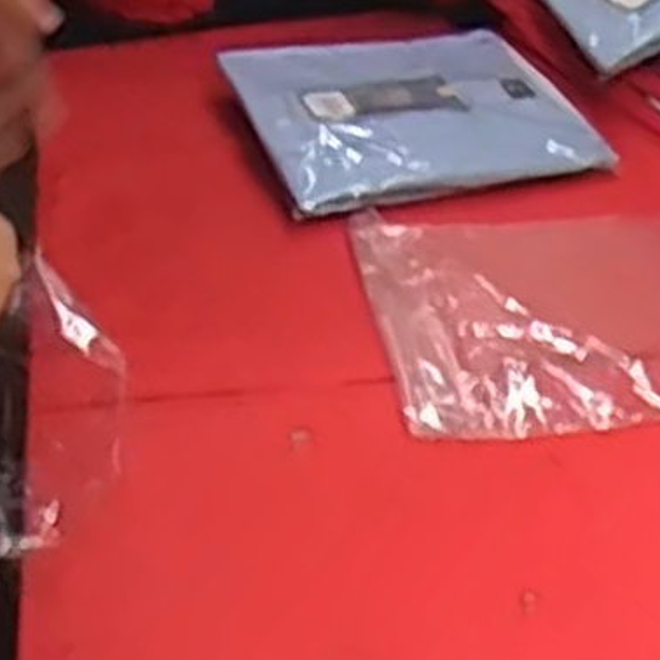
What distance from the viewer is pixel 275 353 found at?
85.3 centimetres

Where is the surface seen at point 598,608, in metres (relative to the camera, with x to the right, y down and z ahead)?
(0.136, 0.142, 0.686)

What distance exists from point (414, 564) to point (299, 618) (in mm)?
74

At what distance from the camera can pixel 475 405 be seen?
0.814 meters

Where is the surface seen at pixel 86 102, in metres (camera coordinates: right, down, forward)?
(-0.180, -0.168, 1.027)

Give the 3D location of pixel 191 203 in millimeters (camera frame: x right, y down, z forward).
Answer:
(-98, -89, 972)

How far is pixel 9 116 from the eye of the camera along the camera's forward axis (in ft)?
3.162

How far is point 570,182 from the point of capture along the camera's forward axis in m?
1.029

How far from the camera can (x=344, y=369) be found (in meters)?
0.838

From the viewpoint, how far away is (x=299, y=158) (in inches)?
39.12

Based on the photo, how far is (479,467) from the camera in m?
0.780

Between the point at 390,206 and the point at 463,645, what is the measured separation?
396 millimetres

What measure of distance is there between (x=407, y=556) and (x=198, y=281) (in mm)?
283

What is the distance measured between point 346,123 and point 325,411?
12.02 inches

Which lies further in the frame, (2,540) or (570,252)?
(570,252)

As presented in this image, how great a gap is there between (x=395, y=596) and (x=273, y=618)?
0.065 m

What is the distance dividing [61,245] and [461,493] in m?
0.346

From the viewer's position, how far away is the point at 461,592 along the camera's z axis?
695mm

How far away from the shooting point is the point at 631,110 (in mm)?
1097
